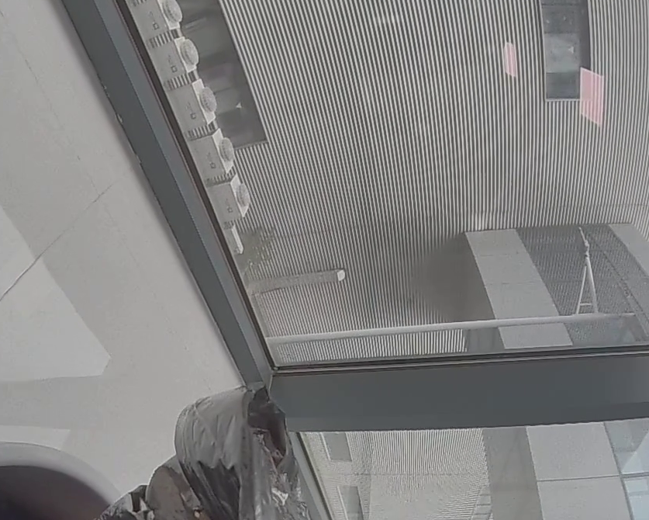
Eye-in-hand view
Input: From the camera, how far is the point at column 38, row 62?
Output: 0.435 m
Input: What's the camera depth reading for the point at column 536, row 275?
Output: 0.817 m
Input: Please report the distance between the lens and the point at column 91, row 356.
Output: 0.454 m
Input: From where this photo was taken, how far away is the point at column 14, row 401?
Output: 0.312 m
